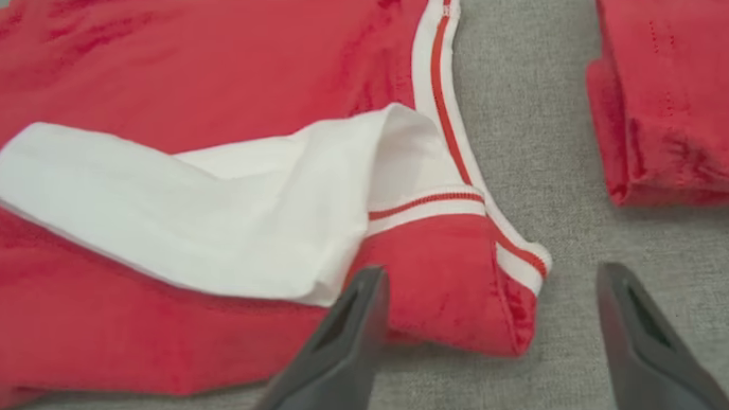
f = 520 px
**Which one is closer up, point [427, 389] or point [551, 47]? Return JSON.**
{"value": "point [427, 389]"}

**What depth does the camera see point [561, 185] at? Give it in centimeters. Return JSON.**
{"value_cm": 16.4}

**What's the camera depth reading for point [694, 127]? Give it in centimeters. Return JSON.**
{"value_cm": 12.5}

**What's the range from the camera to point [722, 153]? Give it in centimeters. Return JSON.**
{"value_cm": 12.2}

**How far away does point [125, 58] sit from the point where this was shot? Give it in centimeters. Return JSON.**
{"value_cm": 24.0}

**Quick check: how far is point [722, 153] from point [125, 58]? Give it in centimeters. Return JSON.**
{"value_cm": 22.8}

**Next, the distance between point [326, 364] and point [694, 127]. Give it in centimeters. Return JSON.**
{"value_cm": 11.1}

